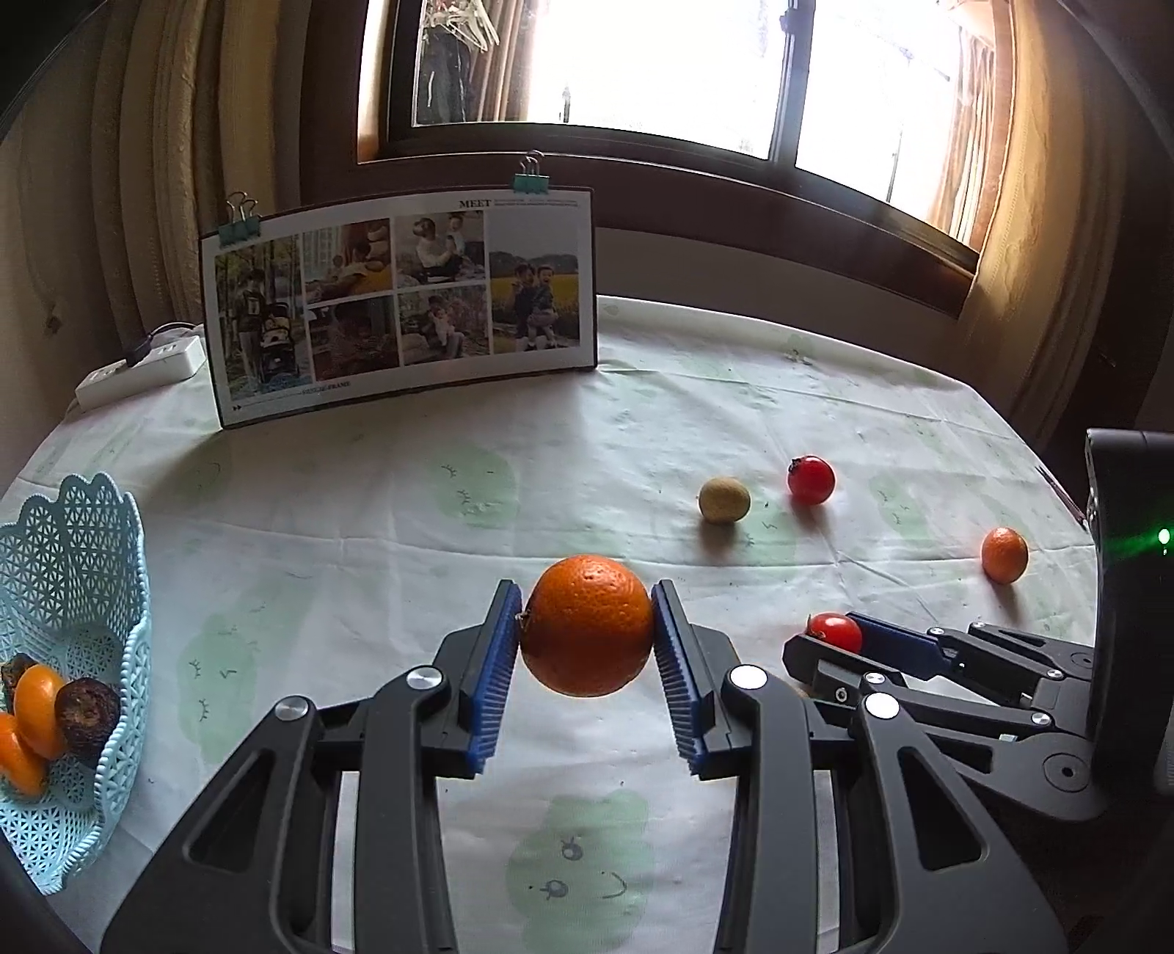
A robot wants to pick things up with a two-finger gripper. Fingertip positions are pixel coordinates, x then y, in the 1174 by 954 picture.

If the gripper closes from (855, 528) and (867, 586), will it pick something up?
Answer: No

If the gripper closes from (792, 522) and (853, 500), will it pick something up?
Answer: No

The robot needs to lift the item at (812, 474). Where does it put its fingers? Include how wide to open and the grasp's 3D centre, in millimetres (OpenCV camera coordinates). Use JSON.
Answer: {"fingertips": [[772, 494], [838, 482]], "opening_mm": 59, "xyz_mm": [136, 3, 248]}

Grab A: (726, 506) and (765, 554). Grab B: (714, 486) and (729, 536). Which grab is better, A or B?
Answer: B

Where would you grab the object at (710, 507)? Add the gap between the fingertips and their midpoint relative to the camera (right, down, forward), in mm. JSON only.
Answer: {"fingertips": [[700, 484], [748, 533]], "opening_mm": 40, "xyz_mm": [75, 14, 229]}

